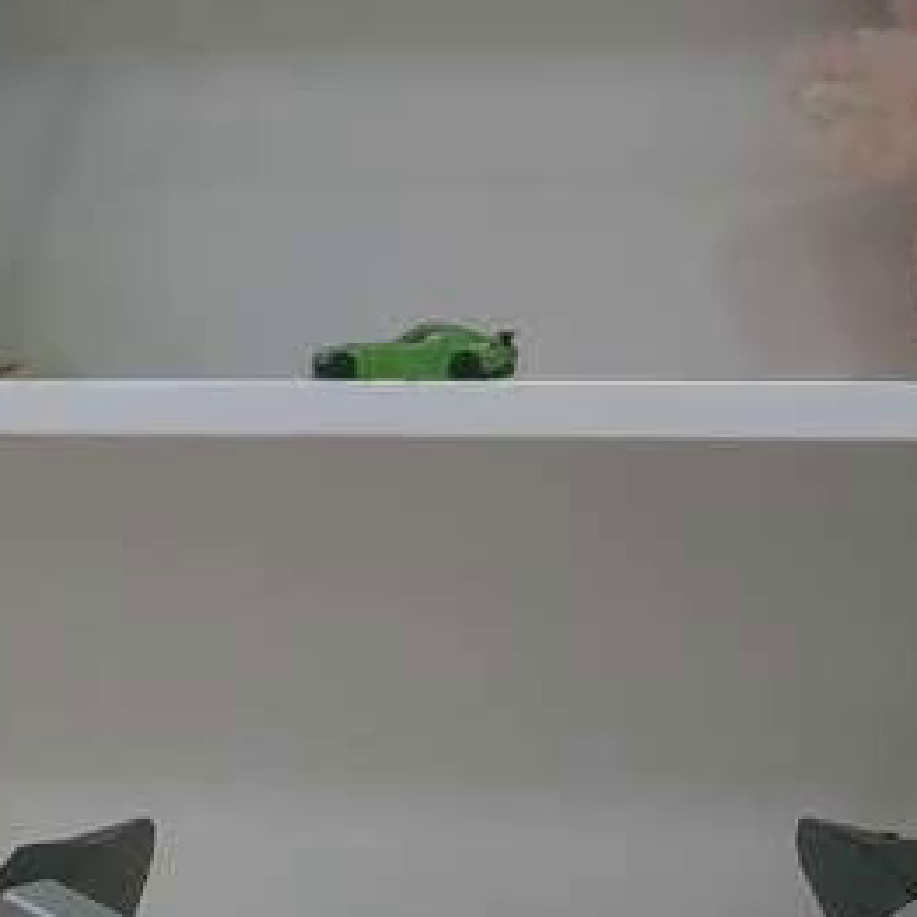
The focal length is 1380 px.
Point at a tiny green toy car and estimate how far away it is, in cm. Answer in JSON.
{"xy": [411, 355], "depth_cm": 53.9}
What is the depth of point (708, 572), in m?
0.681
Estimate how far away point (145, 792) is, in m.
0.723
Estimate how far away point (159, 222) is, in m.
0.694
